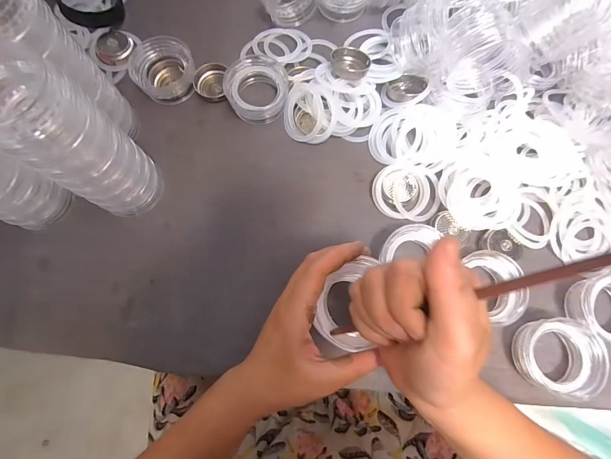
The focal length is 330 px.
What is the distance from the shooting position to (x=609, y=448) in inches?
24.46

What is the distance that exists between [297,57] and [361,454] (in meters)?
0.481

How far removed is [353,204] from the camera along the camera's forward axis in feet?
1.171

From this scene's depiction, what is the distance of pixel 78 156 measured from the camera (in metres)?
0.248

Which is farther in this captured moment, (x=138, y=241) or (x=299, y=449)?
(x=299, y=449)

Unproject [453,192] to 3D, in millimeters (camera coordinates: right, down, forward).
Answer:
(154, -38, 336)

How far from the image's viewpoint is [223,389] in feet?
0.788

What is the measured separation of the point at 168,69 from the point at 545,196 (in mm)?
444

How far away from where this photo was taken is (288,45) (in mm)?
394

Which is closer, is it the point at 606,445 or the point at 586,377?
the point at 586,377

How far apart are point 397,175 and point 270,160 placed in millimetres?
136

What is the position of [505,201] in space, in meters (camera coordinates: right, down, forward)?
(0.206, -0.029, 0.334)

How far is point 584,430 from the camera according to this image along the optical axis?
24.26 inches

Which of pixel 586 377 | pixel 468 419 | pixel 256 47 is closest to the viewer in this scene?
pixel 468 419

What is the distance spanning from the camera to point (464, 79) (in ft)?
1.102

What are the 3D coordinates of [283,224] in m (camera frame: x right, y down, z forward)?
(-0.023, -0.006, 0.346)

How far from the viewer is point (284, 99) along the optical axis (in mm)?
369

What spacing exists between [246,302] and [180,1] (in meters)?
0.400

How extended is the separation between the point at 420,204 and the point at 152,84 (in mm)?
329

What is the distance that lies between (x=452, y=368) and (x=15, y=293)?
0.401m

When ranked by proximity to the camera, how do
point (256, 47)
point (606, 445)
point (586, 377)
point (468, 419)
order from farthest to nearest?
point (606, 445)
point (256, 47)
point (586, 377)
point (468, 419)

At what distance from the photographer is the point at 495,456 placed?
18.1 centimetres
